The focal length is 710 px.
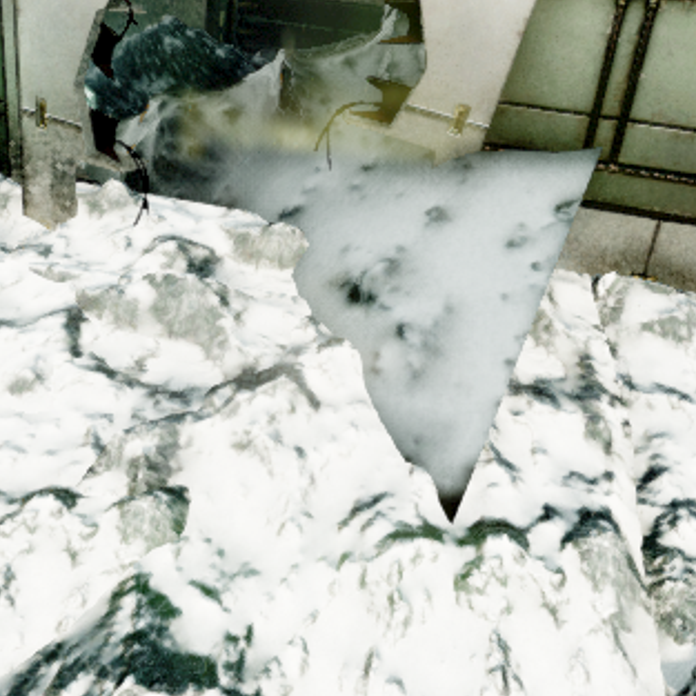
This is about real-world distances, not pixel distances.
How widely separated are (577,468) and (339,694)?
1.97m

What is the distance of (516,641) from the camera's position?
3.58 metres

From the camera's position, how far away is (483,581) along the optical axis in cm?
372

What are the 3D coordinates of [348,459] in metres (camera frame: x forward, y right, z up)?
(4.36, -0.01, -0.62)

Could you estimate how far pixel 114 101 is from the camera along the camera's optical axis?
28.9 feet

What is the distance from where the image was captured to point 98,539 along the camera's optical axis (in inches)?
145

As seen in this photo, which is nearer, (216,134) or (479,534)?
(479,534)

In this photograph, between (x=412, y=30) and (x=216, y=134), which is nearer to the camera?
(x=412, y=30)

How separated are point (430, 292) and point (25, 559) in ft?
9.88

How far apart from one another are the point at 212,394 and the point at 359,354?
3.49ft

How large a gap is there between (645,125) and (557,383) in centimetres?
232

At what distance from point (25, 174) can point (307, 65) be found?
306cm

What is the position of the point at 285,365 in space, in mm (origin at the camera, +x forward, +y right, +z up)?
(4978, -434, -89)

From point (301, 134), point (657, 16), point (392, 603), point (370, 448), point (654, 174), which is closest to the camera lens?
point (392, 603)

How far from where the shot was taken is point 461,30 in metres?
5.39

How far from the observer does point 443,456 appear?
4.35 meters

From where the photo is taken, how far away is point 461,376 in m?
4.67

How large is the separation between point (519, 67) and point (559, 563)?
381 cm

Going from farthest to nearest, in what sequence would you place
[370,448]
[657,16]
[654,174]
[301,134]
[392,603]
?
[301,134], [654,174], [657,16], [370,448], [392,603]

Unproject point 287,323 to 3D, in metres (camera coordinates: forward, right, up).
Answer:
(5.38, -0.46, 0.22)

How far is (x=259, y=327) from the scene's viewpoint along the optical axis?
5.24 metres

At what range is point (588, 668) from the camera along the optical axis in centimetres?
353
